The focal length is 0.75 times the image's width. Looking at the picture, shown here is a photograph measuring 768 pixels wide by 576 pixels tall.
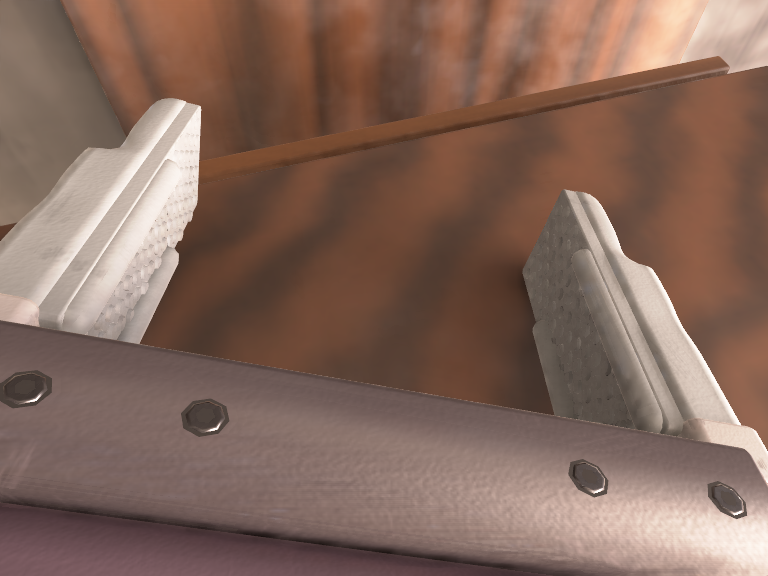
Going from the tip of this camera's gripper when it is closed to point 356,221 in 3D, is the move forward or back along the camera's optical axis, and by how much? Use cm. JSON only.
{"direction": "forward", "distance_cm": 2.7}

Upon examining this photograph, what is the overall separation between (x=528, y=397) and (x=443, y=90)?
35.1 centimetres

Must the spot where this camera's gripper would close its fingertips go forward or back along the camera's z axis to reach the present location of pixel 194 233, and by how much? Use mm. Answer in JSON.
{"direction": "forward", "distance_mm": 25}

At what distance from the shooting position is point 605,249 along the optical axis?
12.9cm

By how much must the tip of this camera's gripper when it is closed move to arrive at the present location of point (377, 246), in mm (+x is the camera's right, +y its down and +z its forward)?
(0, 12, 21)

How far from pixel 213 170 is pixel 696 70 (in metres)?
0.26

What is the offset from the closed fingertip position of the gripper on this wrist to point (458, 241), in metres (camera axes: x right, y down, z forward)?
(0.024, 0.010, 0.022)

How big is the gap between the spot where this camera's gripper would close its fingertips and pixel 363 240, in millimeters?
25

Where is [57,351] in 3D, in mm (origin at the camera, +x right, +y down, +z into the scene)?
(-35, 7, 62)

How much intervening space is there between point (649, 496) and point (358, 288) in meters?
0.11

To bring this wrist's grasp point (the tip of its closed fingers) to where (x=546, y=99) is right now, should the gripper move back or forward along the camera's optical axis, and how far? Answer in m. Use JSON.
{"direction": "forward", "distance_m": 0.151}

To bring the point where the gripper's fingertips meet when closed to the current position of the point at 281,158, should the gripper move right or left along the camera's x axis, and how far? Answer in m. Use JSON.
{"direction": "left", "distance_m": 0.048}

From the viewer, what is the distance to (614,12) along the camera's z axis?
43.4 centimetres

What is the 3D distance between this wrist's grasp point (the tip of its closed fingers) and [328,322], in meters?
0.04

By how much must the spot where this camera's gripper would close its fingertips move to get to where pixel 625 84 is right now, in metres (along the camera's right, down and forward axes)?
(0.130, -0.084, 0.158)

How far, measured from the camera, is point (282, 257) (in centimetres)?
17.1

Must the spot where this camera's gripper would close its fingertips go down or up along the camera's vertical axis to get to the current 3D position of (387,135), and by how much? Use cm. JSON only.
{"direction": "up", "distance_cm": 5.2}

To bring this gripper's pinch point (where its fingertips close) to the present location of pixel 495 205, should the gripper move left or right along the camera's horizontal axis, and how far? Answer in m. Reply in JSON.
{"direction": "right", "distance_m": 0.037}

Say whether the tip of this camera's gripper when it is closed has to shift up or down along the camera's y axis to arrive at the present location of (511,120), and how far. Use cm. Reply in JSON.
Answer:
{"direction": "up", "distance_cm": 3.5}

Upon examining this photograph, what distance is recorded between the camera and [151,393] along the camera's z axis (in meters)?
0.06
